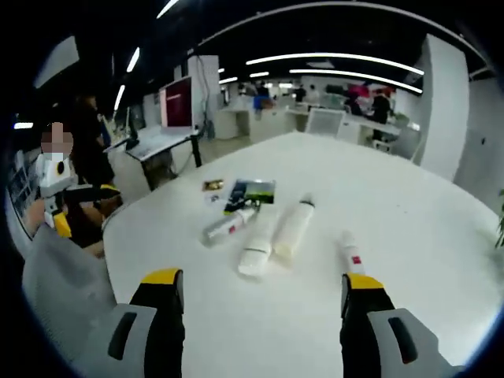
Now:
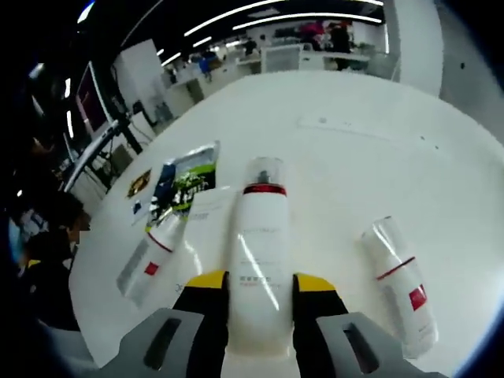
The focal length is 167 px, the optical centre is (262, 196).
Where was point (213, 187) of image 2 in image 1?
[272, 203]
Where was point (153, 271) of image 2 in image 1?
[232, 231]
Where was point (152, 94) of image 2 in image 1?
[203, 109]
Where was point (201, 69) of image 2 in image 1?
[254, 104]
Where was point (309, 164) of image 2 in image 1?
[322, 206]
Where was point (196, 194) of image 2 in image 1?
[262, 204]
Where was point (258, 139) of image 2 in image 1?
[299, 187]
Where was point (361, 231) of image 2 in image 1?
[338, 237]
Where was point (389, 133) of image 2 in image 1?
[375, 200]
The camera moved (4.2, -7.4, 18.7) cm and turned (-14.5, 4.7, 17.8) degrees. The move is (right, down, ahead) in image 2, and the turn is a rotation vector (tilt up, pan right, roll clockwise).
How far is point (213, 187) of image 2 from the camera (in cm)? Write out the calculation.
Same point in image 1: (272, 203)
Lens distortion: small
With the camera's turn undone = (272, 203) rotated by (14.5, -4.7, -17.8) degrees = (254, 160)
Shift in x = 254 − 213 = 41 px
Pixels from centre = 254 − 262 = -8 px
Depth = (focal length × move right − pixels from centre × move ahead) / shift = (167 × 4.2 − (-8) × 18.7) / 41 = (701.4 − (-149.6)) / 41 = 851 / 41 = 20.8 cm
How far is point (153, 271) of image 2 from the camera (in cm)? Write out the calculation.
Same point in image 1: (232, 231)
Lens distortion: too large to triangulate
Depth ≈ 13.9 cm
